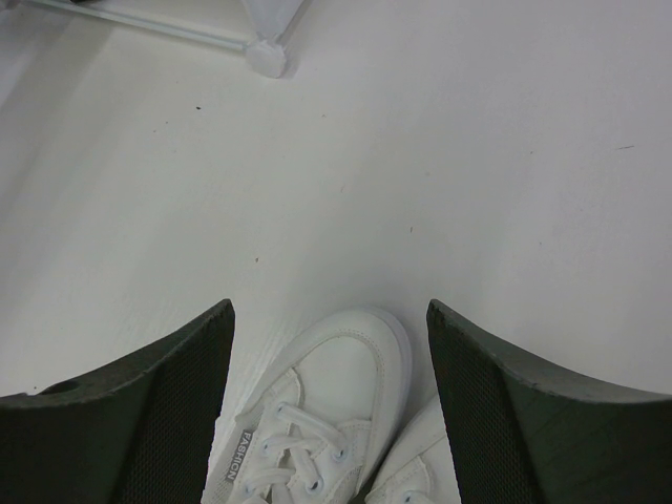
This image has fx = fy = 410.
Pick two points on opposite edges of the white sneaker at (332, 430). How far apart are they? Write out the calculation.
Actual size ≈ 8.1 cm
Edges: (258, 385), (379, 458)
Apparent size = √((379 - 258)² + (458 - 385)²) = 141 px
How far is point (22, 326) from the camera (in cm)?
34.3
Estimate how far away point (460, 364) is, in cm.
11.0
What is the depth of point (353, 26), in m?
0.382
